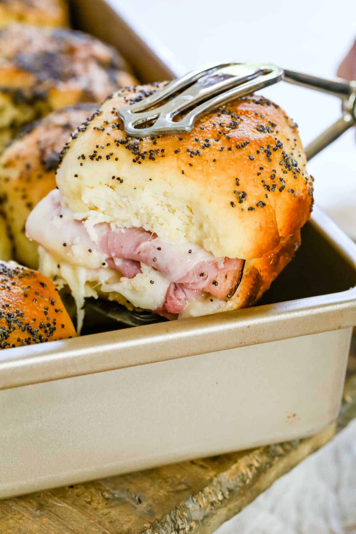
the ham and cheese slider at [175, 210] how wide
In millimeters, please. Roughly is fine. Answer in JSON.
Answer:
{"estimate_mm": 71}
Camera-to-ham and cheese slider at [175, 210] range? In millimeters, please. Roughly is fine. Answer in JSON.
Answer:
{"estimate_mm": 228}
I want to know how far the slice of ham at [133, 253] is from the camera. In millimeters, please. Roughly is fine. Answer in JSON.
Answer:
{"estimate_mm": 236}
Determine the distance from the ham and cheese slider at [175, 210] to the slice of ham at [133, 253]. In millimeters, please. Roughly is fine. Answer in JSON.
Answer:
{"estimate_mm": 17}
